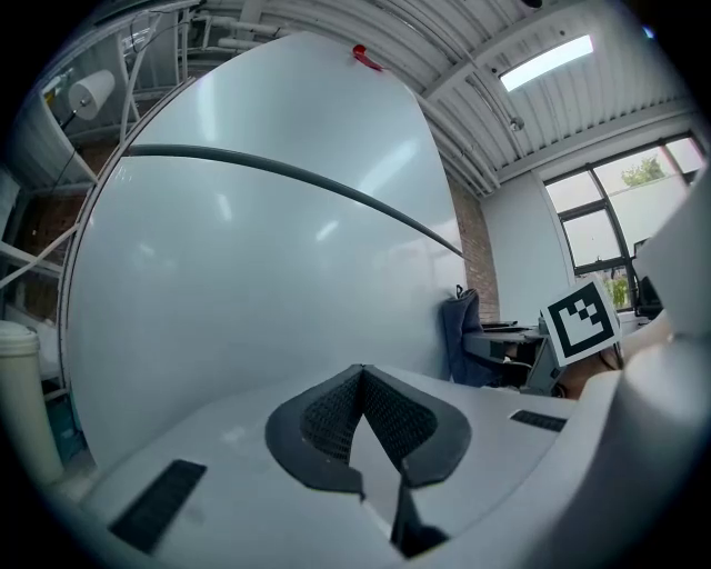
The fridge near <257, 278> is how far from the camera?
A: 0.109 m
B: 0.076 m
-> A
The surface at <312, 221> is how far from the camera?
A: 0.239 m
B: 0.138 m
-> B
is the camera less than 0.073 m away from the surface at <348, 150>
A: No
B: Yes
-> A
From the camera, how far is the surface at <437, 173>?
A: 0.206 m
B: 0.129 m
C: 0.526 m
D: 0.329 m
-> D
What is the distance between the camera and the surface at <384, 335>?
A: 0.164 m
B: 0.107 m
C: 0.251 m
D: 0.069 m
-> A
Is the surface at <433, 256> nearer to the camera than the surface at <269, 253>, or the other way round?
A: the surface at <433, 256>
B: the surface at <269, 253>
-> B
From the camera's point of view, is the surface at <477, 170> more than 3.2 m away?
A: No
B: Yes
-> A
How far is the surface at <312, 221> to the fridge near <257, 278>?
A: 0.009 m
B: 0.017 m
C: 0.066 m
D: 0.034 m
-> C
